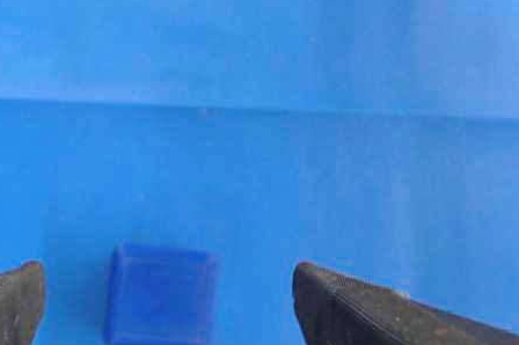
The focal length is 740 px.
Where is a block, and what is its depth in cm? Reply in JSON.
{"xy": [161, 299], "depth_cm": 26.4}
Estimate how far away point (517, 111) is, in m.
0.32
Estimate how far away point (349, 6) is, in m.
0.32
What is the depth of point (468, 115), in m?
0.32
